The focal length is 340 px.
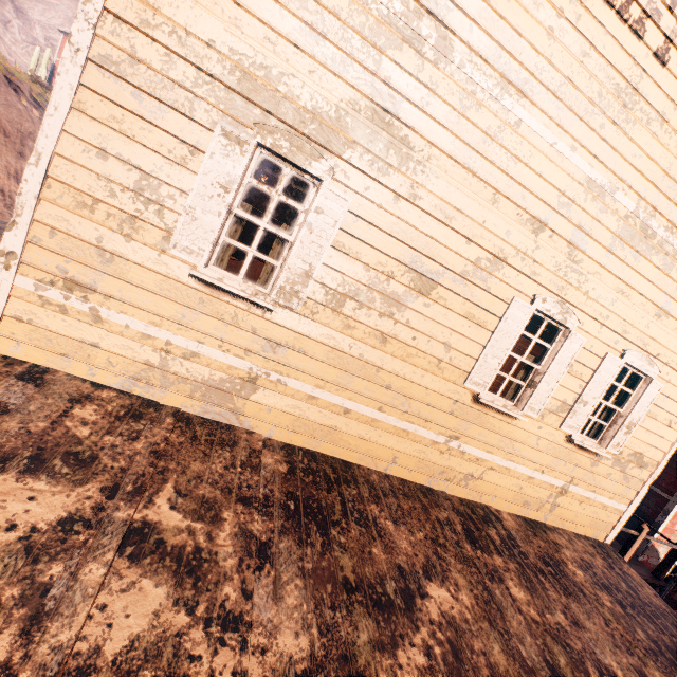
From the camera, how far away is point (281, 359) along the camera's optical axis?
4.06 m

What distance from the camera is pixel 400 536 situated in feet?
12.6

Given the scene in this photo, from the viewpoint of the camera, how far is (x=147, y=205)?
3346 millimetres

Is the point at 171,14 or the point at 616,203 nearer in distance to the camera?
the point at 171,14

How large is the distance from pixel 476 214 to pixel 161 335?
392 centimetres

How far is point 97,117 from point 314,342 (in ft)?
9.76

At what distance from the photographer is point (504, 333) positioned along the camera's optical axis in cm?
461

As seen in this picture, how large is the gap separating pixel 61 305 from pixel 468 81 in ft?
16.0

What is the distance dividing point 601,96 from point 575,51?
62cm

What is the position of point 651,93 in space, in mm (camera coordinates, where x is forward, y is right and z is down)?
(4199, 3878, -3038)

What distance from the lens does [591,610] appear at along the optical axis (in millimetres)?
4371

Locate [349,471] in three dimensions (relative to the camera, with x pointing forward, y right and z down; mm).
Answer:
(4477, 147, 1756)

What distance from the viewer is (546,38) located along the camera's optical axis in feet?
12.3

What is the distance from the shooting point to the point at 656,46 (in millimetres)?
4043

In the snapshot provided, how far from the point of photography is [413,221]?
396cm

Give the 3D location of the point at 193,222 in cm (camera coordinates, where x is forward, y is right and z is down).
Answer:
(343, -147, -117)

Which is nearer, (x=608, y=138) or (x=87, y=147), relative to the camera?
(x=87, y=147)

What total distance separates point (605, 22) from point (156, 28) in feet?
15.7

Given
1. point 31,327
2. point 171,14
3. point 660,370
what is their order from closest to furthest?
point 171,14 < point 31,327 < point 660,370

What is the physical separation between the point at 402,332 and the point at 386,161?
1.99 meters

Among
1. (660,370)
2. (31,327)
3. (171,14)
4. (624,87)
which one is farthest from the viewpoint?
(660,370)

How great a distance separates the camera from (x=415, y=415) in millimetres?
4699

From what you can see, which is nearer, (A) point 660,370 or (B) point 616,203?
(B) point 616,203
